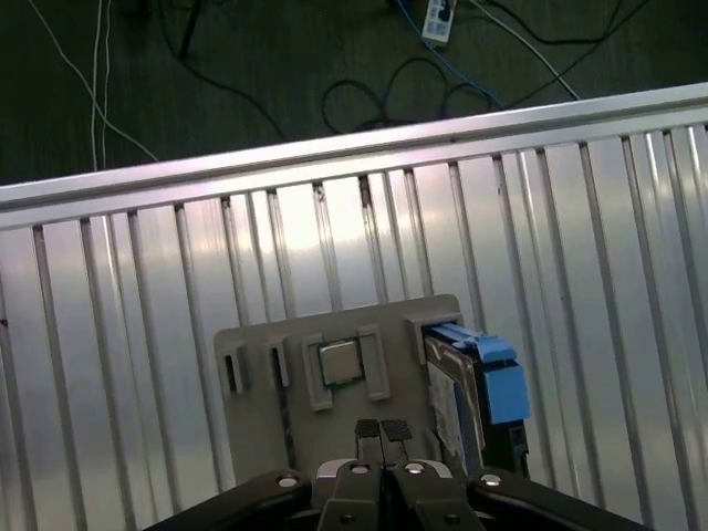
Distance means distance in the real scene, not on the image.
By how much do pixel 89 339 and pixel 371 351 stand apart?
238 mm

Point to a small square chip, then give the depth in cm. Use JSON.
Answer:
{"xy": [337, 362], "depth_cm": 35.6}

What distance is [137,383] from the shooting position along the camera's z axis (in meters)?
0.368

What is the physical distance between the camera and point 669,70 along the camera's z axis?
1281mm

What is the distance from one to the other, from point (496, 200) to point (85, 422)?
398 mm

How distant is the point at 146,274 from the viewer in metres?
0.371

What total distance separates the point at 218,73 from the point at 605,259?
1.152 metres

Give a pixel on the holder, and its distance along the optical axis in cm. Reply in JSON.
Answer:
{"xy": [256, 443], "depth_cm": 36.1}

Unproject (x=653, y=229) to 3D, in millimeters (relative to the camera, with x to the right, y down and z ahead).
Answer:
(270, -37, 389)

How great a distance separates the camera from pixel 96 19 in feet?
3.971

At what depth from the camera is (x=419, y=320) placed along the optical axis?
13.53 inches

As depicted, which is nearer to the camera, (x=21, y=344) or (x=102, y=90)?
(x=21, y=344)

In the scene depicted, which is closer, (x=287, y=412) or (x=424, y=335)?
(x=424, y=335)

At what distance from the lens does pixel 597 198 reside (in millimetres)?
387

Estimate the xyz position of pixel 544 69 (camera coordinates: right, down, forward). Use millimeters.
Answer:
(560, -583, 1259)

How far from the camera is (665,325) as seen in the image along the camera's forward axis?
0.386 m

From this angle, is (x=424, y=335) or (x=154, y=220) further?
(x=154, y=220)

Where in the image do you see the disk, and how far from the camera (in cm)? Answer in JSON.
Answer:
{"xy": [479, 388], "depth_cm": 22.2}

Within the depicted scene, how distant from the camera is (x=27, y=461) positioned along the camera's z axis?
36.2 centimetres

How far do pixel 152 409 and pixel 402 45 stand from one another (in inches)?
46.86
